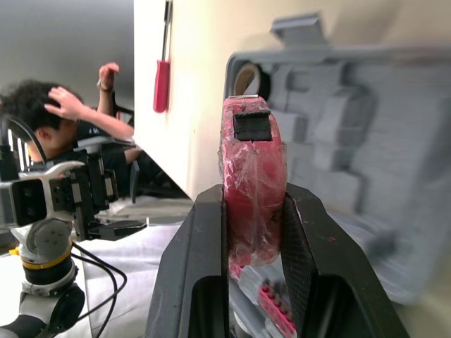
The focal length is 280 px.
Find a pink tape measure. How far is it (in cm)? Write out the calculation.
Position in the image: (254, 176)
Endpoints: (223, 184), (286, 179)
Apparent size = √((286 − 223)² + (184 − 179)²) = 63 px
Actual size ≈ 1.9 cm
Depth = focal length × actual size / apparent size = 280 × 1.9 / 63 = 8.4 cm
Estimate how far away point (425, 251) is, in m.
0.124
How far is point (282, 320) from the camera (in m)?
0.223
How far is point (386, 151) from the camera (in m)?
0.149
